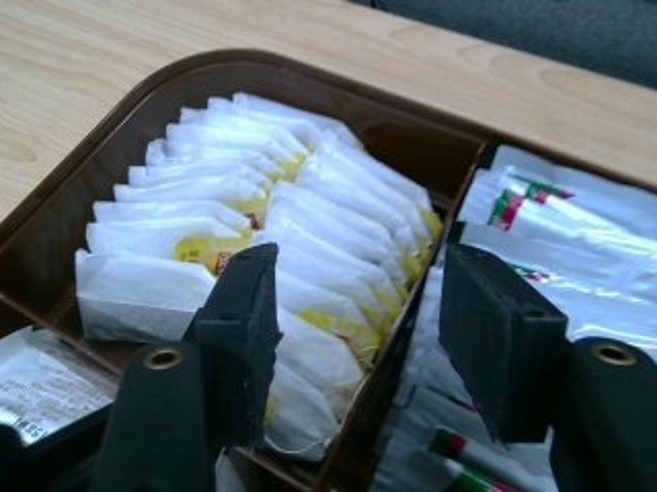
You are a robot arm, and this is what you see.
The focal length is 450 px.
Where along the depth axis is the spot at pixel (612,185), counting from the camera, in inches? 5.7 in
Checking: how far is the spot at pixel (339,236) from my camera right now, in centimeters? 16.5 cm
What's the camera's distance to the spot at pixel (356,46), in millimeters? 270 mm
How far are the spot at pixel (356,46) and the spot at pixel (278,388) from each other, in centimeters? 21.1 cm
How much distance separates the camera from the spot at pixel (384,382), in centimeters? 13.3 cm
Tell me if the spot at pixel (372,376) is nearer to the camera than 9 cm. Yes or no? no
